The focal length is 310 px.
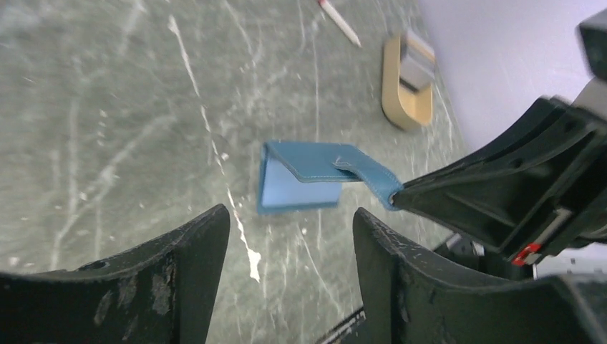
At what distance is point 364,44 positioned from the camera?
57.3 cm

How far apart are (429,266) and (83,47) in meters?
0.365

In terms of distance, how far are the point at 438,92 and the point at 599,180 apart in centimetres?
57.7

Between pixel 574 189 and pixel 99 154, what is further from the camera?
pixel 99 154

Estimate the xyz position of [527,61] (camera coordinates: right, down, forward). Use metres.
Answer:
(0.474, -0.235, 0.643)

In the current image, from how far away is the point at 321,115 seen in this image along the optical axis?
1.551 ft

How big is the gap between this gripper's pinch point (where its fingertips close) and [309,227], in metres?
0.275

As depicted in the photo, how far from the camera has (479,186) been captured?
0.211 meters

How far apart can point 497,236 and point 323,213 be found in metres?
0.246

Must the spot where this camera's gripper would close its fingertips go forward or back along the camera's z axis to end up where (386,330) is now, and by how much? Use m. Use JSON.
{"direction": "back", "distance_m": 0.060}

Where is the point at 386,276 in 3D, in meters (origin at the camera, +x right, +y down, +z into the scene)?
(0.024, 0.029, 0.088)

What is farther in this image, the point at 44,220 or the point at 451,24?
the point at 451,24

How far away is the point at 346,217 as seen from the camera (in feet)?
1.517

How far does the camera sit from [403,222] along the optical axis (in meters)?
0.537

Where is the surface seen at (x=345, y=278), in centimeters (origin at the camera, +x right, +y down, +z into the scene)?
(6.0, 14.8, 43.7)

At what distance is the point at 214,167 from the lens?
356 millimetres

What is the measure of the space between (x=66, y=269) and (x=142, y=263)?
25.0 centimetres

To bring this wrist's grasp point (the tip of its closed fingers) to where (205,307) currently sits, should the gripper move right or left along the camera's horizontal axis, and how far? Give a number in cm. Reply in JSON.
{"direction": "left", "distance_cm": 3.0}

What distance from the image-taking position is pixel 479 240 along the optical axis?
0.721 ft

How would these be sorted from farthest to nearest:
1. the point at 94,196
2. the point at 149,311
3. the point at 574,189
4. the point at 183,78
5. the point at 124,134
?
the point at 183,78 → the point at 124,134 → the point at 94,196 → the point at 574,189 → the point at 149,311

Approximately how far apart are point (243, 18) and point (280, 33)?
0.199ft

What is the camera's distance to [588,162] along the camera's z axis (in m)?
0.176

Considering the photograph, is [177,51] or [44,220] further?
[177,51]

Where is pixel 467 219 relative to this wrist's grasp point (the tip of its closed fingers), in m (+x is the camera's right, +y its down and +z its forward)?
(0.126, 0.016, 0.073)

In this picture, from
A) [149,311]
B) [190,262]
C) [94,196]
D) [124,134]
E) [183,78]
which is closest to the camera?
[149,311]

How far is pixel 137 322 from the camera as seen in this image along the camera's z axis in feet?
0.217

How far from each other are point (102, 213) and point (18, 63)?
14.9 centimetres
